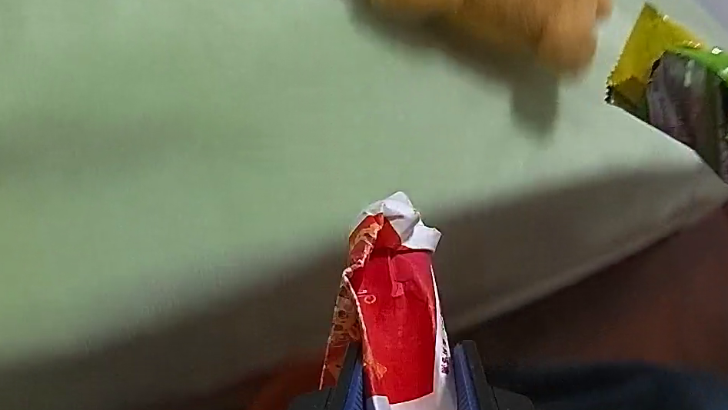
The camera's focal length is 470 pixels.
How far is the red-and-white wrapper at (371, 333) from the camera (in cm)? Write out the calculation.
Real span ≈ 3.0 cm
Opposite edges: (330, 337), (444, 326)
Span in pixels = sqrt((444 - 330)^2 + (337 - 326)^2) = 115 px
Distance from the camera = focal length * real span / span in pixels = 470 * 3.0 / 115 = 12.3 cm
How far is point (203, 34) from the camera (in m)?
0.205
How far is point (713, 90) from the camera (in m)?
0.161
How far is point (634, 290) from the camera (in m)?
1.068
